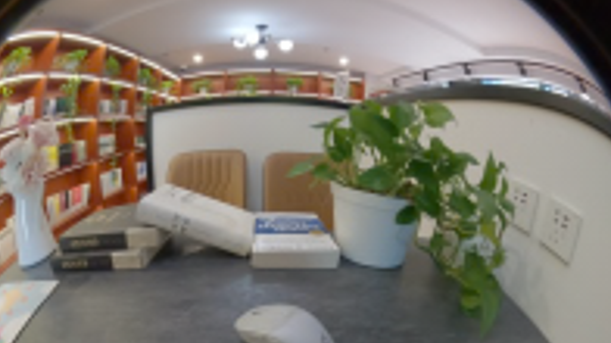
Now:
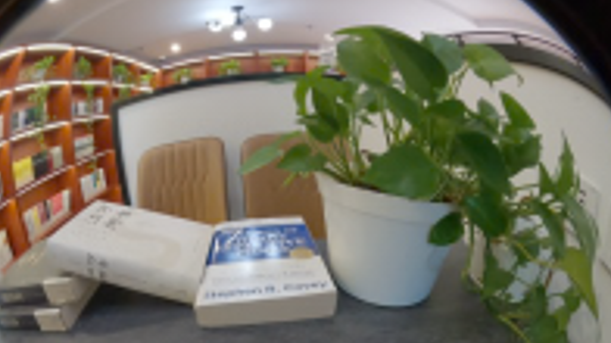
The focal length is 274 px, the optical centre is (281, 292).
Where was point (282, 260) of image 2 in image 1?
[304, 234]
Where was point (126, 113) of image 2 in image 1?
[159, 118]
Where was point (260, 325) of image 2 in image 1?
[291, 269]
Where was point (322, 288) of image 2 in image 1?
[331, 249]
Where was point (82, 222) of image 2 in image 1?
[162, 195]
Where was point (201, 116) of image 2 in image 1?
[227, 130]
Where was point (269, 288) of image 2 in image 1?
[298, 247]
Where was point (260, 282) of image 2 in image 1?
[292, 244]
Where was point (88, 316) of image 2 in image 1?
[159, 261]
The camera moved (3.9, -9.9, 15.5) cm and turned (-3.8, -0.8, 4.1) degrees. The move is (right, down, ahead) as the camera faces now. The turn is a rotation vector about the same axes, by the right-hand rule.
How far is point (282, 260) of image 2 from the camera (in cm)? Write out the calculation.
Match in image 1: (304, 234)
Lens distortion: small
Without the rotation = (304, 234) rotated by (3.8, 0.8, -4.1) degrees = (303, 213)
Disparity in y = 213 - 260 = -47 px
Pixels from centre = 213 - 292 = -79 px
Depth = (focal length × move down - pixels from centre × move ahead) / disparity = (274 × (-9.9) - (-79) × 15.5) / (-47) = (-2712.6 - (-1224.5)) / (-47) = -1488.1 / (-47) = 31.7 cm
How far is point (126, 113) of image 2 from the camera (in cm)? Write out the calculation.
Match in image 1: (159, 118)
Lens distortion: too large to triangulate
Estimated depth ≈ 93.6 cm
